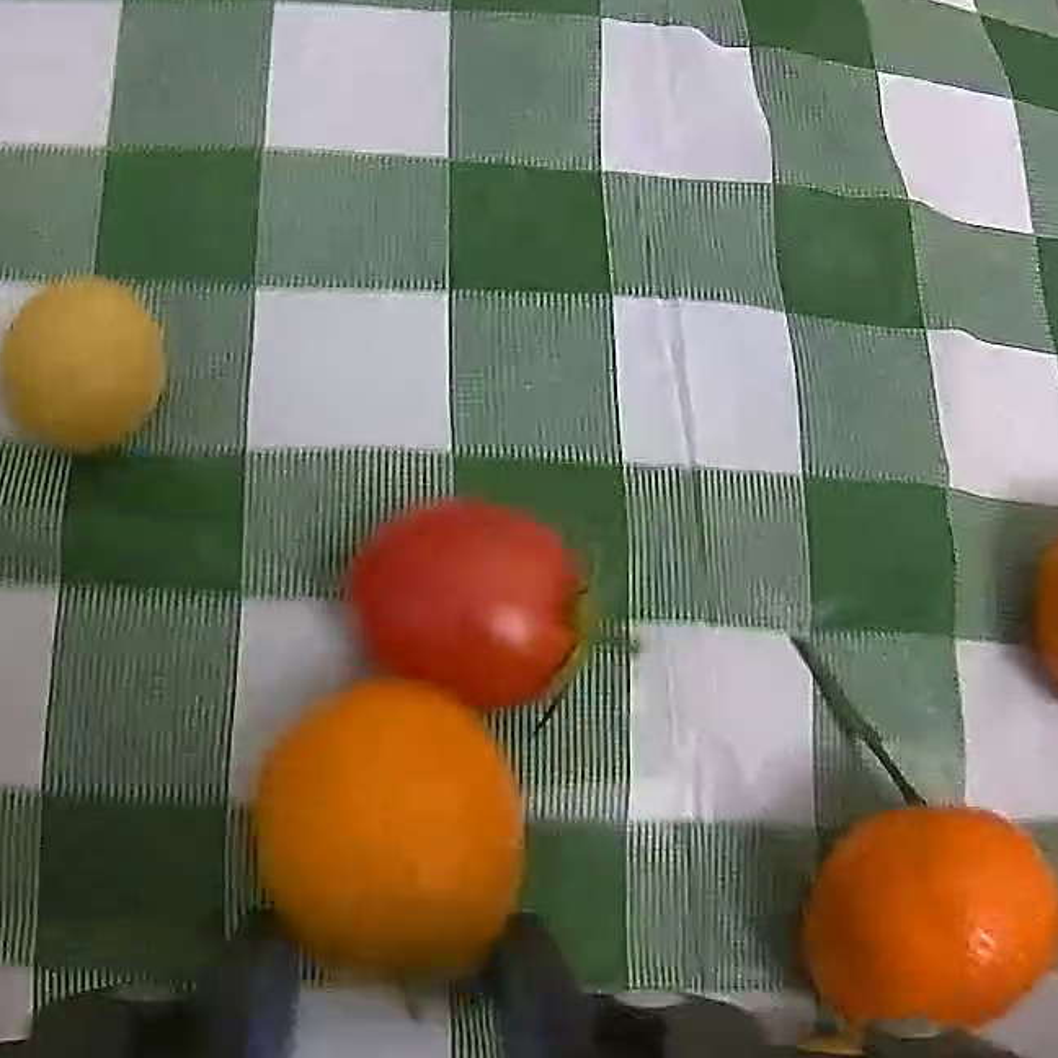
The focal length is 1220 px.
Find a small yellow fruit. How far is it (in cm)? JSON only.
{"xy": [82, 361], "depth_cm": 17.9}
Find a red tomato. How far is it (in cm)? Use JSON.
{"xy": [469, 603], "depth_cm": 16.9}
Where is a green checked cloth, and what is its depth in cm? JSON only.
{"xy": [433, 97], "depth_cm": 20.9}
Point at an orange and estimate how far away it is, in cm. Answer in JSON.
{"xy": [387, 826], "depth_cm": 14.2}
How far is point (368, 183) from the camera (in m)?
0.205
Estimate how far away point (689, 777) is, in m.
0.188
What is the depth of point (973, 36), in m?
0.224
